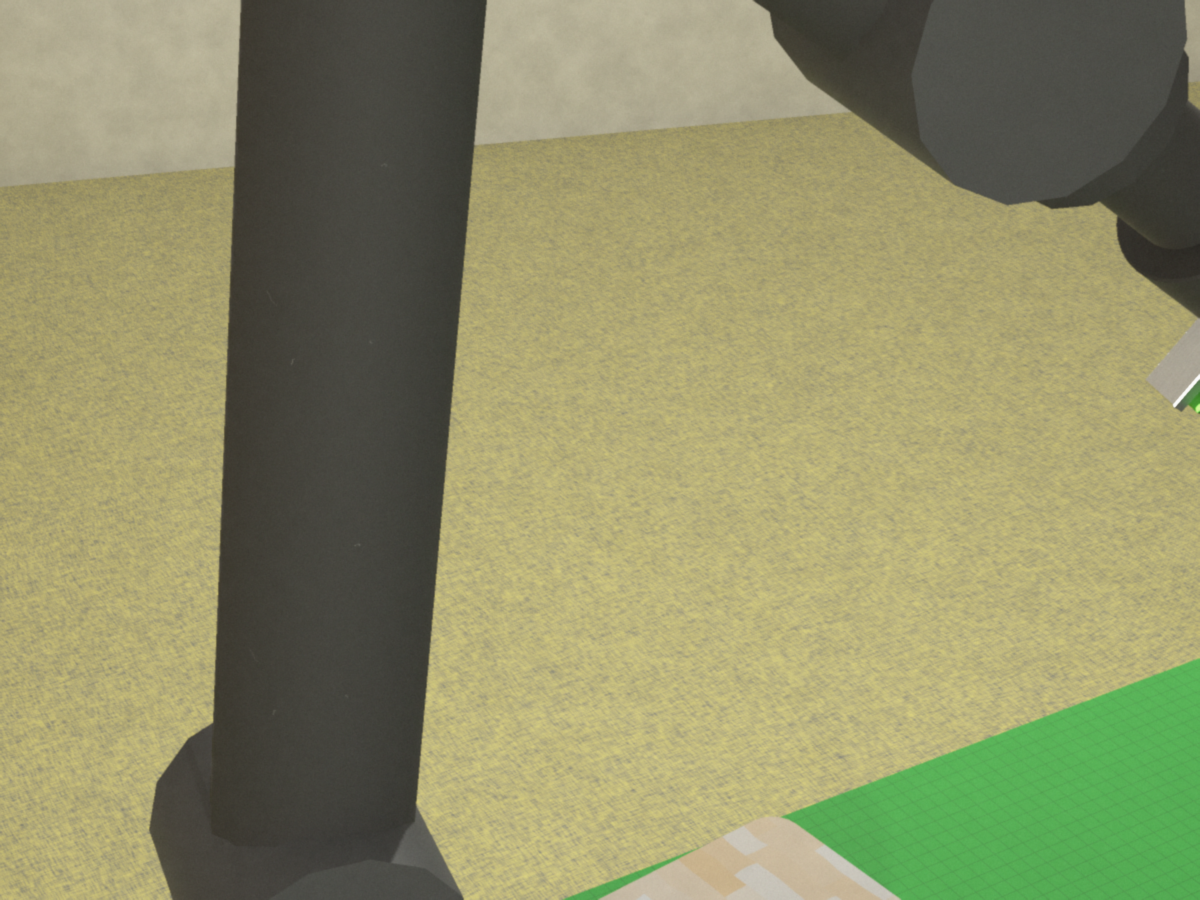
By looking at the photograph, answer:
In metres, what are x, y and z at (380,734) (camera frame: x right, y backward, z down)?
(-0.071, -0.726, 0.092)

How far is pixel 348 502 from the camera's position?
68.0 cm

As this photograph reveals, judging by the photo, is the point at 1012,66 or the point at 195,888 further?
the point at 195,888

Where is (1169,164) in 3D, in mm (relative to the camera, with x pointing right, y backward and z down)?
(185, -729, -93)

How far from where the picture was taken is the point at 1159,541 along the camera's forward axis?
281.6 cm

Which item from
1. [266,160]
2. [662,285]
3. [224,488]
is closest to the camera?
[266,160]

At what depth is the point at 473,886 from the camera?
220.9cm

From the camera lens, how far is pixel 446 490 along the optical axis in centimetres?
290.5

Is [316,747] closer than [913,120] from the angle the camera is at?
No

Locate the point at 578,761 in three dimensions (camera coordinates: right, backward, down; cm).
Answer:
(-2.3, -239.3, 33.2)

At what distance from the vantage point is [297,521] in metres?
0.683

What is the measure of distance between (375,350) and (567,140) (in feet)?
11.209

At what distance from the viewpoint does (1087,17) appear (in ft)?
2.125

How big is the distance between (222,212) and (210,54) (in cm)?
28.9

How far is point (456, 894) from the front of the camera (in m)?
0.747

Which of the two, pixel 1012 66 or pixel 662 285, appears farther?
pixel 662 285

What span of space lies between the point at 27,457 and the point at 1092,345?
5.026ft

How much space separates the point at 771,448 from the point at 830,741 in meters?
0.668

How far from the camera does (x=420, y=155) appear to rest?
25.10 inches

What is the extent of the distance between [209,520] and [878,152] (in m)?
1.656

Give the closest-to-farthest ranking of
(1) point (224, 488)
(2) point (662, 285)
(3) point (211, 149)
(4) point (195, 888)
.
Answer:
(1) point (224, 488)
(4) point (195, 888)
(2) point (662, 285)
(3) point (211, 149)

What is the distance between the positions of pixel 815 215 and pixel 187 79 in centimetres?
108.6

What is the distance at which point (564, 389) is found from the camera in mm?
3164
